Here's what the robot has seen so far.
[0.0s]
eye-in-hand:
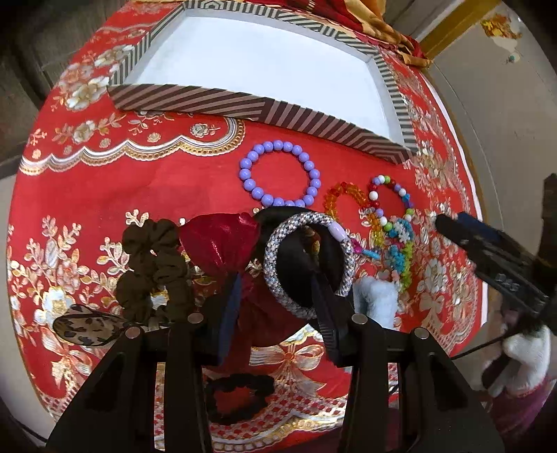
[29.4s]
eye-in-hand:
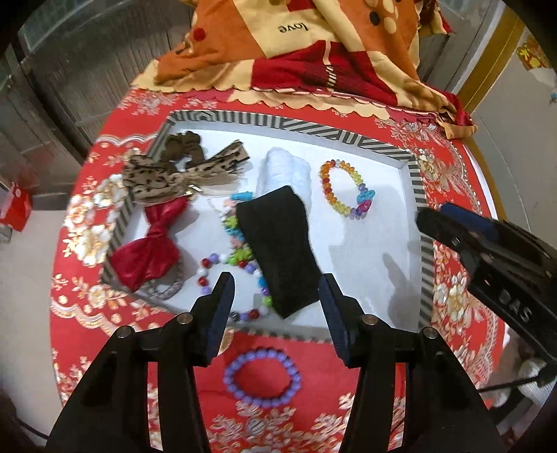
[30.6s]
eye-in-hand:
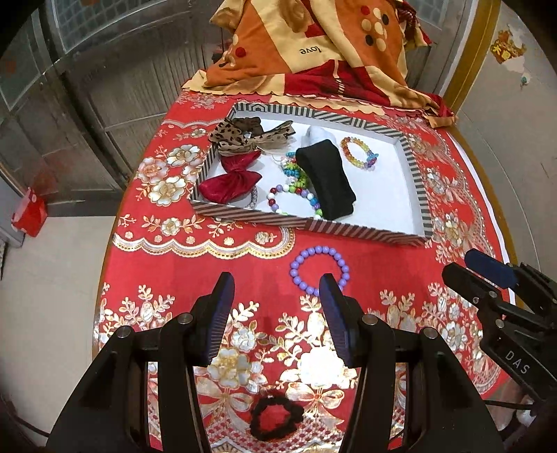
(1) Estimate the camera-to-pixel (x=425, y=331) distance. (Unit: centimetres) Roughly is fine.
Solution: 7 cm
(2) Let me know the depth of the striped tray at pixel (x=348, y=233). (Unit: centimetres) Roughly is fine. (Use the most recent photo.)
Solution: 26 cm
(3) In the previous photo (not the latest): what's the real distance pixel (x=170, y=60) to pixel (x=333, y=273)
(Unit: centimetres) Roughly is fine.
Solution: 47 cm
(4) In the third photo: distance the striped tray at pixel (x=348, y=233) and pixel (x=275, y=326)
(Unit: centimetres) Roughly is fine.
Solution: 14 cm
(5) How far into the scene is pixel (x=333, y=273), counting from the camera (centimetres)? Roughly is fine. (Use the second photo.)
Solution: 21 cm
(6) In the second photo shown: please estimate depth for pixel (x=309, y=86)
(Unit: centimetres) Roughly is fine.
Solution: 31 cm
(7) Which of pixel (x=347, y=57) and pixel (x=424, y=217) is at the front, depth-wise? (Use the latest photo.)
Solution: pixel (x=424, y=217)
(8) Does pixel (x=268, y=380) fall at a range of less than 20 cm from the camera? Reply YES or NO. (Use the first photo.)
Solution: YES
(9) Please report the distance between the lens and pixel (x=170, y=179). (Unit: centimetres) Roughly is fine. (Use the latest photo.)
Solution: 31 cm
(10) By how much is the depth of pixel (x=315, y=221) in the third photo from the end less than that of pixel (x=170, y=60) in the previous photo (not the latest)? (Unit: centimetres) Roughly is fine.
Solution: 18 cm
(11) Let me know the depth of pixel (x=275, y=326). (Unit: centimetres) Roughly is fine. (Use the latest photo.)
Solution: 22 cm
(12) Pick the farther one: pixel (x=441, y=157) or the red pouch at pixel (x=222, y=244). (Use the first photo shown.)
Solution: pixel (x=441, y=157)
